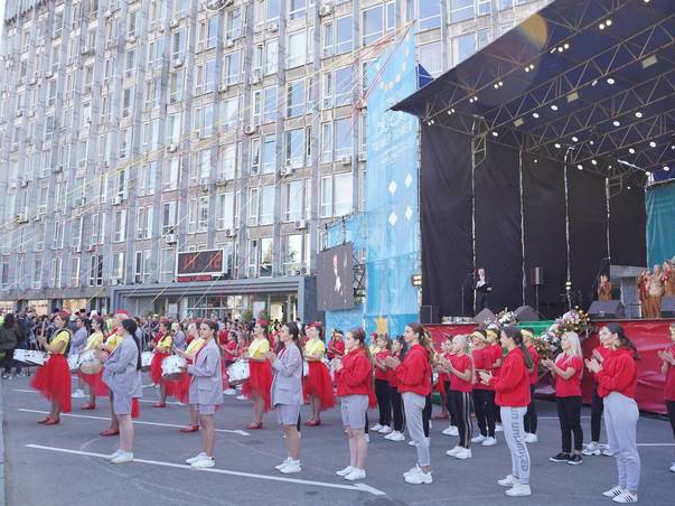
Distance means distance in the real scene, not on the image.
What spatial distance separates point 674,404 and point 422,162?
11761 mm

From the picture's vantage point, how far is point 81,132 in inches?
1684

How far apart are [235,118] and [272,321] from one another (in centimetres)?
1318

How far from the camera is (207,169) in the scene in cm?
3487

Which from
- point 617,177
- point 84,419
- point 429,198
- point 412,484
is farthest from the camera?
point 617,177

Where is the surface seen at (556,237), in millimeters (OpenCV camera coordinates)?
(8374, -576, 22821)

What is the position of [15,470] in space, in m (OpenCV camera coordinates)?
(-3.79, 2.56, 7.02)

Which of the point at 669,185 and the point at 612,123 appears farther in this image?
the point at 669,185

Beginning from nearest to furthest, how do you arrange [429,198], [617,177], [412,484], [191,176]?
1. [412,484]
2. [429,198]
3. [617,177]
4. [191,176]

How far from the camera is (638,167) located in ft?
83.7

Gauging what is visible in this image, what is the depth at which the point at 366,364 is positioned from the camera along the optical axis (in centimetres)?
704

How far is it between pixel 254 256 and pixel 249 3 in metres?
14.7

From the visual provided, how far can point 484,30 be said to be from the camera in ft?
88.3

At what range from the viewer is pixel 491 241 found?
2019 centimetres

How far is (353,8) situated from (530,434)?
2631 centimetres

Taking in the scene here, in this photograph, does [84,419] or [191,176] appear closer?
[84,419]

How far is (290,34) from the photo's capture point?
109ft

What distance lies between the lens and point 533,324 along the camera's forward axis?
1454 centimetres

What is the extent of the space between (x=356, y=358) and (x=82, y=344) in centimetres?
912

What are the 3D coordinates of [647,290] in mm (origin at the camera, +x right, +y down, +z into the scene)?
(9631, 1165, 18572)

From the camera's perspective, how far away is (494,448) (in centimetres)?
905

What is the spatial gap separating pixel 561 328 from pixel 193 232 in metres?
26.3

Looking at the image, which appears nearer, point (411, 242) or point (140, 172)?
point (411, 242)
